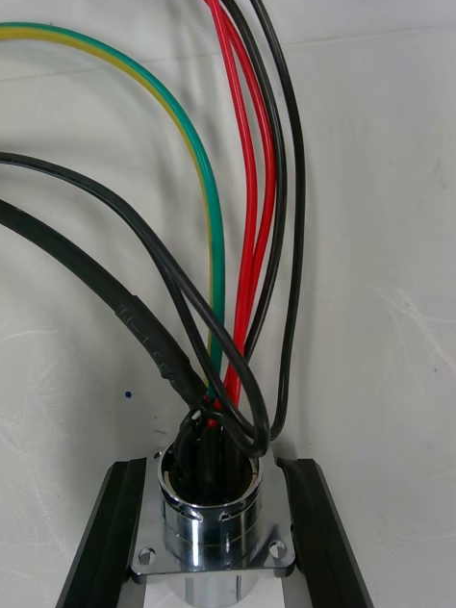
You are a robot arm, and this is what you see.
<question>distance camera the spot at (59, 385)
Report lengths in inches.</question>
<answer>~4 in</answer>
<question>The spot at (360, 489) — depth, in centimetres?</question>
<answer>~10 cm</answer>
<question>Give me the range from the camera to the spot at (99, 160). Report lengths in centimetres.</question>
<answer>~9 cm</answer>
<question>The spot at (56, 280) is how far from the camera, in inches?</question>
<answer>~4 in</answer>
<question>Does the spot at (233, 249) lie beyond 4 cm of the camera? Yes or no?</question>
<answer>yes</answer>
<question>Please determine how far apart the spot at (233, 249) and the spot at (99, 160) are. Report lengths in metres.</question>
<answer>~0.04 m</answer>
